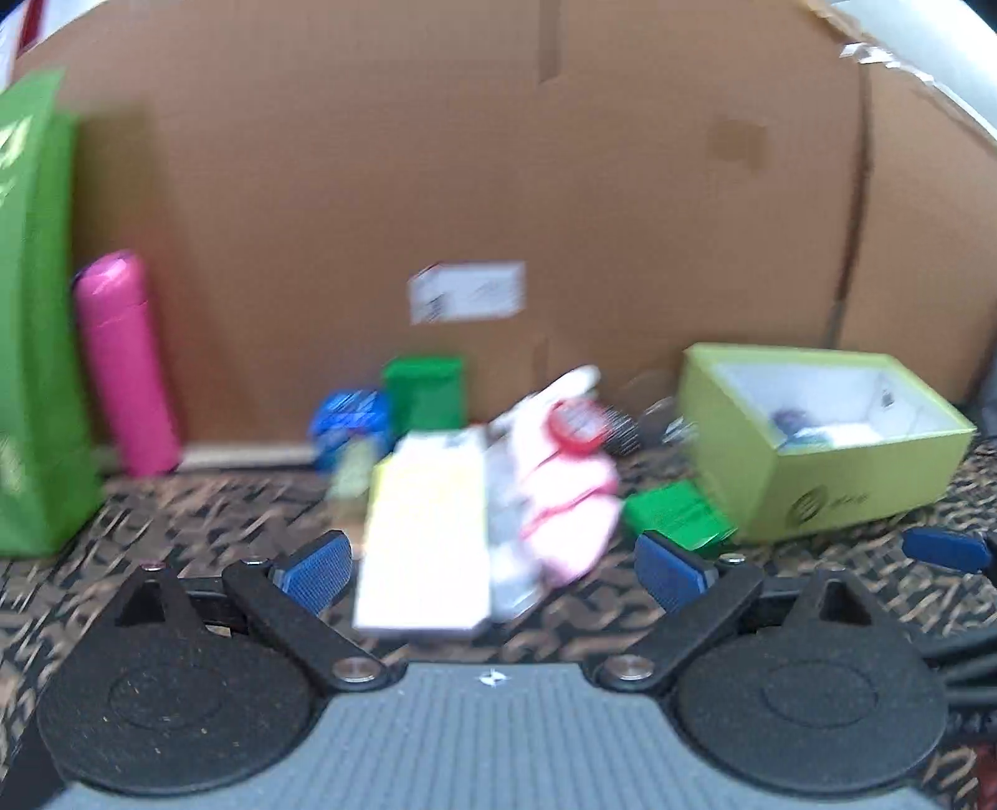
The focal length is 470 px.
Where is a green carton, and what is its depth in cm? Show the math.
Pixel: (427, 392)
Opposite edges: (418, 355), (433, 431)
Size in the image = sqrt((433 - 418)**2 + (431 - 355)**2) = 77 px
Physical size ~ 6.2 cm
Distance = focal length * physical size / size in the image = 470 * 6.2 / 77 = 37.8 cm
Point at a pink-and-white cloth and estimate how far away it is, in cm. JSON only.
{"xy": [561, 505], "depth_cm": 29.1}
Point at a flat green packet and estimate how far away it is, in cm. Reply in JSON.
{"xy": [675, 513], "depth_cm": 29.7}
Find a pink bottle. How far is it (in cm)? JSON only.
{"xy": [125, 361], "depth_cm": 28.4}
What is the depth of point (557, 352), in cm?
38.7
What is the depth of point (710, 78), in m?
0.271
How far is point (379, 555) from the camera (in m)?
0.249
